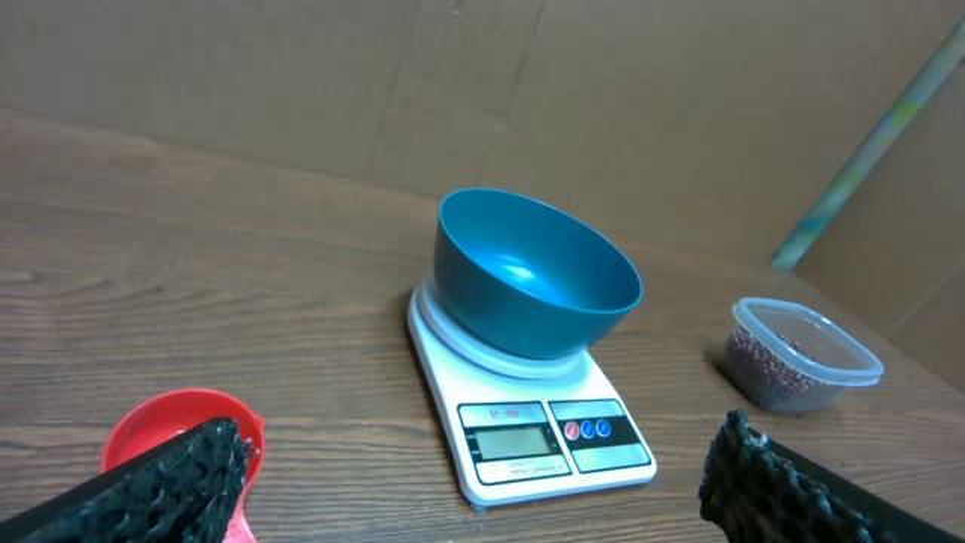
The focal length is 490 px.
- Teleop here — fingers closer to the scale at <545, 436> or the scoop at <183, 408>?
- That's the scoop.
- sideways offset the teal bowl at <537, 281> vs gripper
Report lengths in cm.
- For the teal bowl: 4.9 centimetres to the right.
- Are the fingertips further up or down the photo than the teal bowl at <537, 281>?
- The fingertips are further down in the photo.
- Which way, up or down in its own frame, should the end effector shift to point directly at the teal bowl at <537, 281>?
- Go down.
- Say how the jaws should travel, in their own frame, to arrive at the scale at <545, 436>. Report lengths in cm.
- It's 4.1 centimetres to the right, 17.0 centimetres down and 17.5 centimetres forward.
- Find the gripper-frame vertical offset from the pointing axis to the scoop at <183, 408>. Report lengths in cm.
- For the arm to point straight at the scoop at <183, 408>, its up/down shift in the gripper's own frame is 9.2 centimetres down.
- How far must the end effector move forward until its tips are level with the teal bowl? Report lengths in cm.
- 33.2 centimetres or so.
